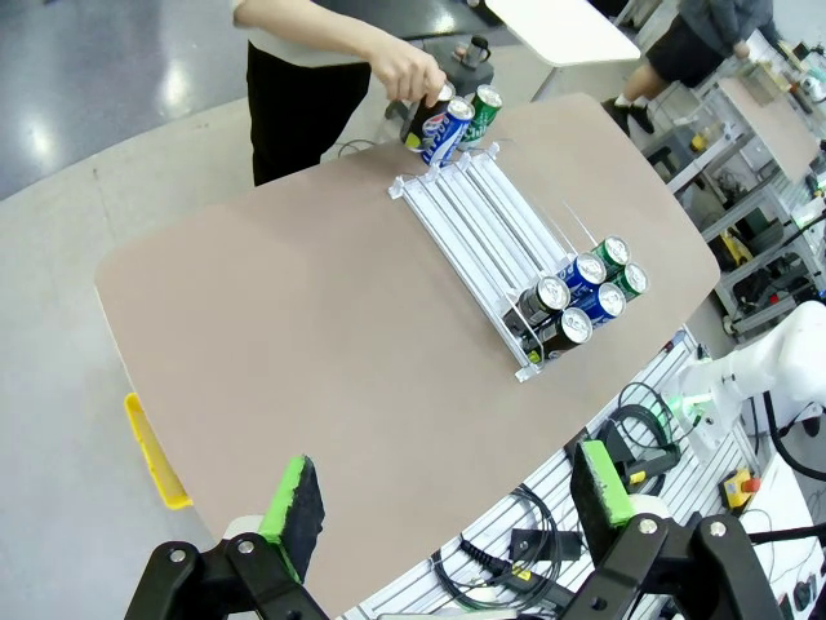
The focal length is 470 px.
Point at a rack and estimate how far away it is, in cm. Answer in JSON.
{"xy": [494, 239], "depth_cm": 77.9}
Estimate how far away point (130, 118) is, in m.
1.65
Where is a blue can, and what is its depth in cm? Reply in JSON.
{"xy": [584, 274], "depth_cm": 63.4}
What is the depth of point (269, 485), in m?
0.55
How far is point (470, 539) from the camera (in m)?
0.74
